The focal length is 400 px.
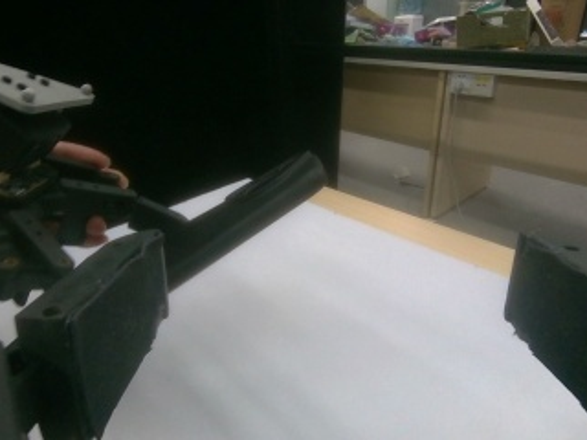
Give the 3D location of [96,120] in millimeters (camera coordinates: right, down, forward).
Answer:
(-564, -286, 1144)

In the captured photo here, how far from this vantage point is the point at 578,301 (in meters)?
0.07

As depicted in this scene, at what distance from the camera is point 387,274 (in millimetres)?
421

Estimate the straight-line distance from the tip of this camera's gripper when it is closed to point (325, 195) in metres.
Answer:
0.54

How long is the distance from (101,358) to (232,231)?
151 millimetres

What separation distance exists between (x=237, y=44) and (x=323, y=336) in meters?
1.32

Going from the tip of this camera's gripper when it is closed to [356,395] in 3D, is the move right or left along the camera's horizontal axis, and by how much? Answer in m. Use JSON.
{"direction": "right", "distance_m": 0.036}

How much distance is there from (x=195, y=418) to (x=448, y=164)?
5.608 ft

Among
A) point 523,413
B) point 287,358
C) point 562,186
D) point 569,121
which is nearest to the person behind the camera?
point 523,413

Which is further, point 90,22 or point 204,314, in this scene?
point 90,22

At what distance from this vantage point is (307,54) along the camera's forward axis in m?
1.45

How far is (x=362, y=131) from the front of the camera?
1988mm

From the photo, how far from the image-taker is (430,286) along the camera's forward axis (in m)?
0.40

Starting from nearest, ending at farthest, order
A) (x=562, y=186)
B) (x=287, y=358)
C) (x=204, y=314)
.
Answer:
(x=287, y=358) → (x=204, y=314) → (x=562, y=186)

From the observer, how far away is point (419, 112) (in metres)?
1.73

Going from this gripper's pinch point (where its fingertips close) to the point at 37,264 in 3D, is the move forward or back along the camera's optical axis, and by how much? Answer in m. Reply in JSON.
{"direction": "forward", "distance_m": 0.080}

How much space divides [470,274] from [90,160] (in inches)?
14.42

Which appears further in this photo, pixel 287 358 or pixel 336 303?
pixel 336 303

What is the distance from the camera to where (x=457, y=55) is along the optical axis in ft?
3.55

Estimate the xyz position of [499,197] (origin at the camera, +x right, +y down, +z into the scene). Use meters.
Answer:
(1.079, -0.120, 2.064)

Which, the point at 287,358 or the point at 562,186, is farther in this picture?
the point at 562,186

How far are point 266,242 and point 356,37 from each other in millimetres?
1658

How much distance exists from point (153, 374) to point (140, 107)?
3.599 ft

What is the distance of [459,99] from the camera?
158.4 cm

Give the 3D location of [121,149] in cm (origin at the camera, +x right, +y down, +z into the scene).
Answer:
(-52.4, -21.6, 122.5)

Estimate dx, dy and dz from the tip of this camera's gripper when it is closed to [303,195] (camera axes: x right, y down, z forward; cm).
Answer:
(-0.5, -2.0, 10.3)

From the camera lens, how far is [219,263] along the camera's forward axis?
454 mm
